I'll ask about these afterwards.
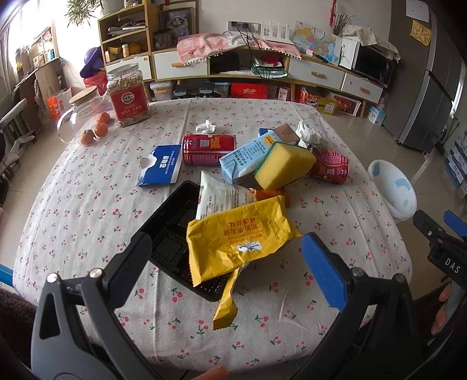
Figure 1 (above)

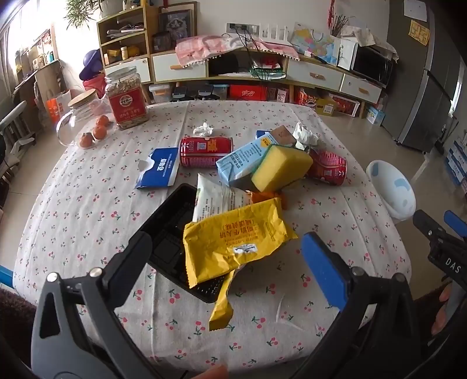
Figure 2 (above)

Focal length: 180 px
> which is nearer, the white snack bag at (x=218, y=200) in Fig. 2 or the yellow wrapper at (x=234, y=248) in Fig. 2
The yellow wrapper.
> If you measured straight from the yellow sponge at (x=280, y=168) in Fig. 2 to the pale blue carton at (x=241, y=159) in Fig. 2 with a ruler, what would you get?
Approx. 0.057 metres.
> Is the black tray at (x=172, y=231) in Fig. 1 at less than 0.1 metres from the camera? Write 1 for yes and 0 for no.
0
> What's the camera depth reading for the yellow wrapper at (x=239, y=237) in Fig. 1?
Approx. 0.178 metres.
